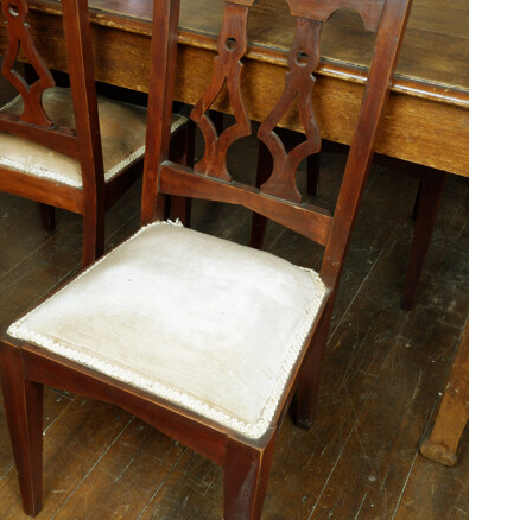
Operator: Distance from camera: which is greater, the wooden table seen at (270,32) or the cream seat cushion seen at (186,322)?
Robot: wooden table
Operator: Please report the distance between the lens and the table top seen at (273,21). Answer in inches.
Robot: 63.0
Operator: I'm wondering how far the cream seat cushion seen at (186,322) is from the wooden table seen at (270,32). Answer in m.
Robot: 0.552
